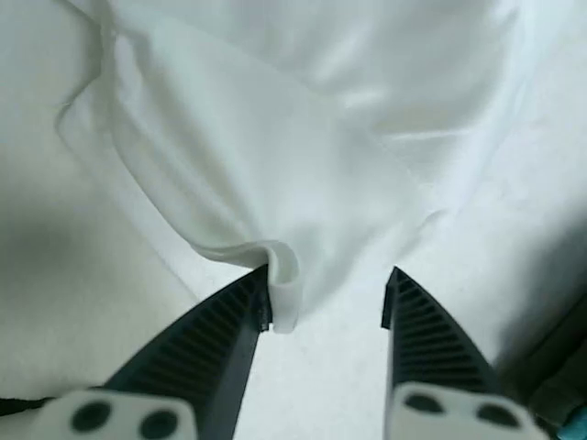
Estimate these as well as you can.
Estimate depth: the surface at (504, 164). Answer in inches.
about 7.1 inches
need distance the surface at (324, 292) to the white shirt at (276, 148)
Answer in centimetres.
about 6.5 centimetres
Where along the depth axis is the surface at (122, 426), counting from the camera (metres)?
about 0.069 metres
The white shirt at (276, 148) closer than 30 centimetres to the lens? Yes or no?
yes
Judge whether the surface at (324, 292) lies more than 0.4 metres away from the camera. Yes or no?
no
